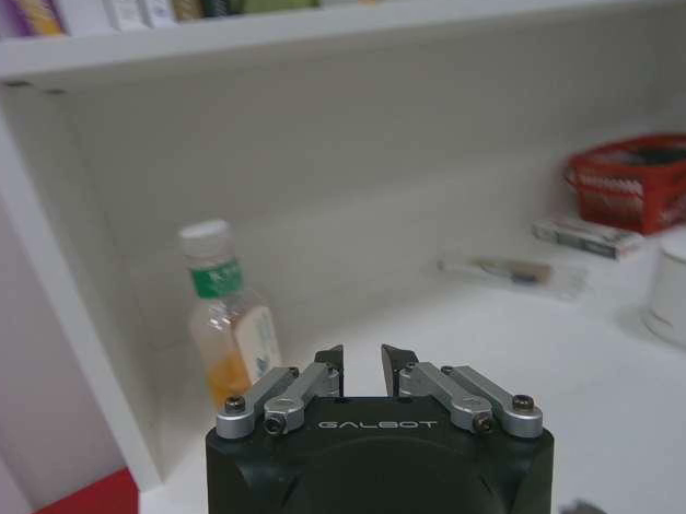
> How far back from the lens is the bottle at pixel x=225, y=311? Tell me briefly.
The bottle at pixel x=225, y=311 is at a depth of 35.6 centimetres.
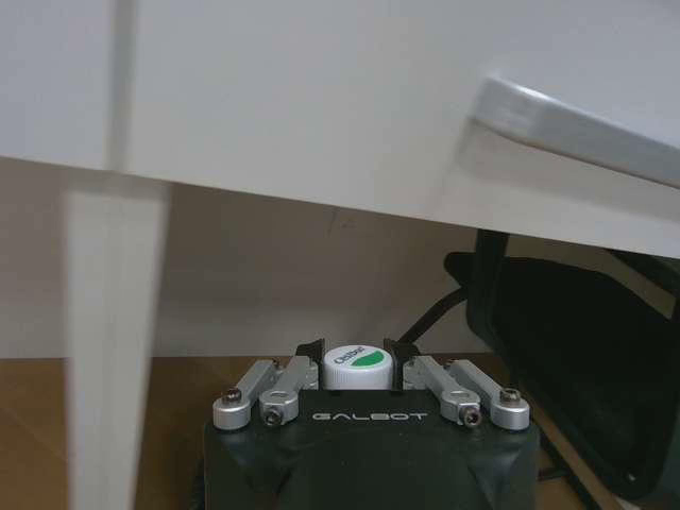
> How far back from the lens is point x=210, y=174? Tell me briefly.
Point x=210, y=174 is at a depth of 17.4 centimetres.
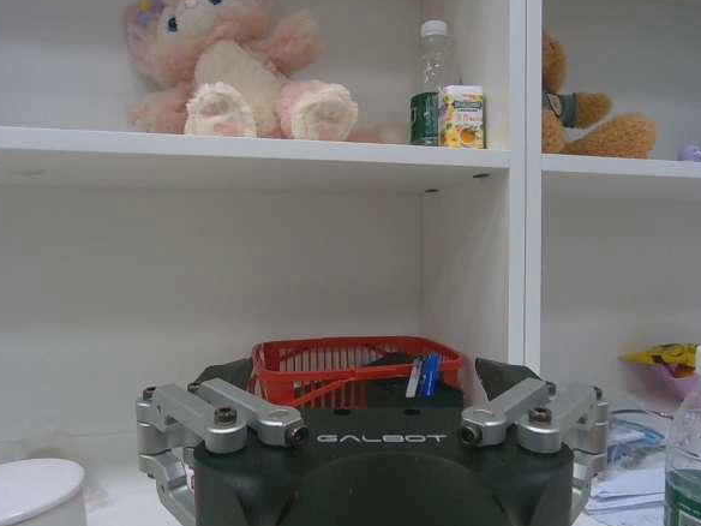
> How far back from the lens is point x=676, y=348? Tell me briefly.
Point x=676, y=348 is at a depth of 73.4 centimetres.
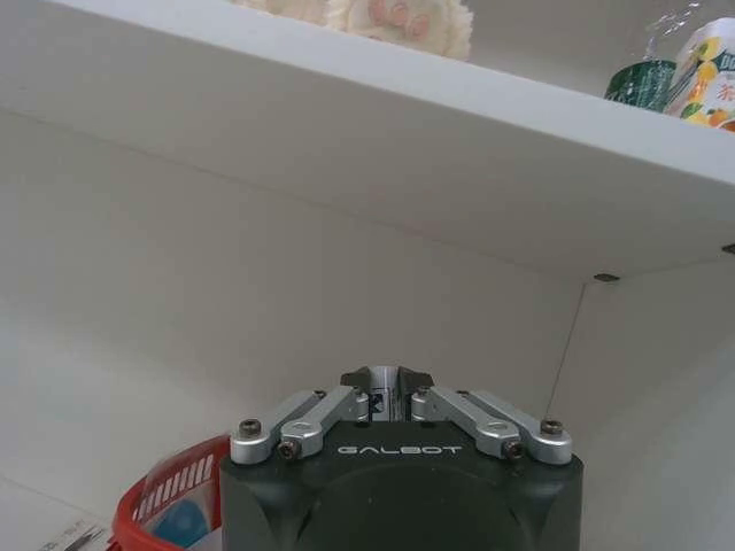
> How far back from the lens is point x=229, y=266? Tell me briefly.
Point x=229, y=266 is at a depth of 40.3 centimetres.
